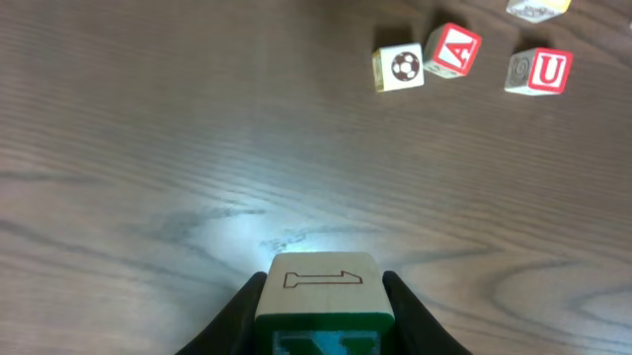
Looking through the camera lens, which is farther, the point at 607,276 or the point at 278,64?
the point at 607,276

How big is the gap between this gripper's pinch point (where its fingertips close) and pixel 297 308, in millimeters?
27

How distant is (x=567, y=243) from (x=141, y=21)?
1.390 ft

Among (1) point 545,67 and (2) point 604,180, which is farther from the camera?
(2) point 604,180

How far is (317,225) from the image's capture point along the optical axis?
288 mm

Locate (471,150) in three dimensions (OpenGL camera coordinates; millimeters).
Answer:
(135, 24, -281)

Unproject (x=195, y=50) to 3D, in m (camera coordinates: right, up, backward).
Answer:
(-0.098, 0.101, -0.254)

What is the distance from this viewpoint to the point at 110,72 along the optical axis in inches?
9.98

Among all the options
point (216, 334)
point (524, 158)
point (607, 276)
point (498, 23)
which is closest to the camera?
point (216, 334)

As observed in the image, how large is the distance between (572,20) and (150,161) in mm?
371

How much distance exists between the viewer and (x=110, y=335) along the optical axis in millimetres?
299

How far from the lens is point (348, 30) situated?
256mm

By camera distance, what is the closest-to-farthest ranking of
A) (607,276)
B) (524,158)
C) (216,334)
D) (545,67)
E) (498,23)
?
(216,334) < (545,67) < (498,23) < (524,158) < (607,276)

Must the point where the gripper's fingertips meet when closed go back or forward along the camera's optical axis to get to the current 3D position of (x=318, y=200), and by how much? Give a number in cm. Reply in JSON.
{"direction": "forward", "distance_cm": 18.8}

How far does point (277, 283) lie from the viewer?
0.260 feet

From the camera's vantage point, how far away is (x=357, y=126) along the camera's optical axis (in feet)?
0.894

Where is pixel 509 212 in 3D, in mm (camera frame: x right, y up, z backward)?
(177, -32, -296)

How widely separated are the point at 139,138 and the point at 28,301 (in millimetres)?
186

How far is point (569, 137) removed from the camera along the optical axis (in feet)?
0.931

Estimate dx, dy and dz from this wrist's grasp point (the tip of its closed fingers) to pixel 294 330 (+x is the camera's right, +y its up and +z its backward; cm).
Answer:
(-0.4, 0.1, 2.8)

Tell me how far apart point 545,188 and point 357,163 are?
6.96 inches

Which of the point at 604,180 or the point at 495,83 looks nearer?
the point at 495,83

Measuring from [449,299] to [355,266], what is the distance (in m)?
0.271

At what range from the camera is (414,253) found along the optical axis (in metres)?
0.299

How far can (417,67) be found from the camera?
23.6cm

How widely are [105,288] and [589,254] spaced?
1.505ft

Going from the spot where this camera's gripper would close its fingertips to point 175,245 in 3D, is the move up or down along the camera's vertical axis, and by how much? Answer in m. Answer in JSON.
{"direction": "down", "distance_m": 0.026}
